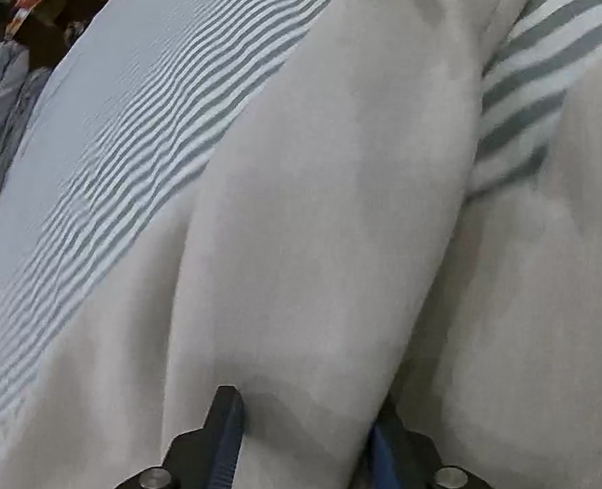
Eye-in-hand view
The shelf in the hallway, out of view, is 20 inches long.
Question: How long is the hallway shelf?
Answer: The hallway shelf is 20 inches long.

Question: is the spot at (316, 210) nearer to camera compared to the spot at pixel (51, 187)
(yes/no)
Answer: yes

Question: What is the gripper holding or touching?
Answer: It seems to be holding or touching a fold of plain beige fabric between its fingers.

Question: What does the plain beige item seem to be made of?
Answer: Soft woven fabric

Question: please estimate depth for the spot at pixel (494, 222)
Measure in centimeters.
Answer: approximately 11.3 centimetres

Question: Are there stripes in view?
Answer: Yes, there are stripes in view.

